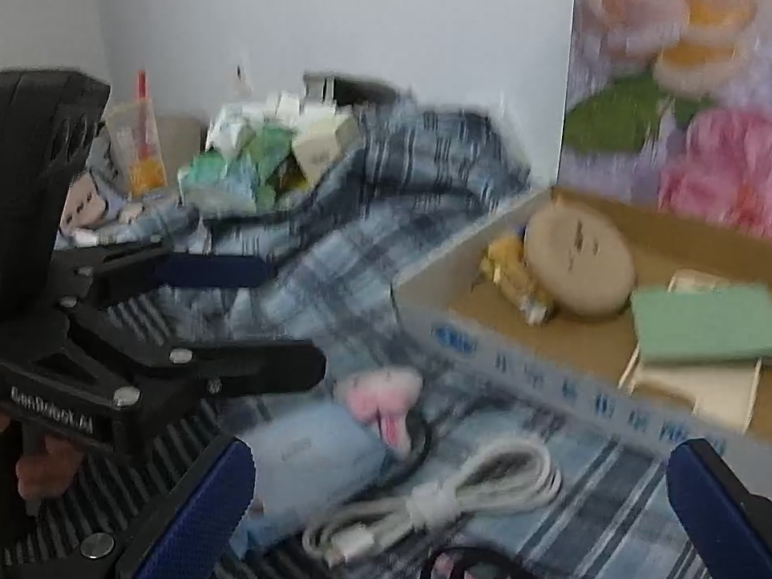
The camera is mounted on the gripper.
The depth of the shallow cardboard box is 21.7 centimetres.
Comparing the round tan plush disc and the small pink plush at (380, 398), the smaller distance from the camera belongs to the small pink plush.
The true width of the round tan plush disc is 8.2 centimetres.
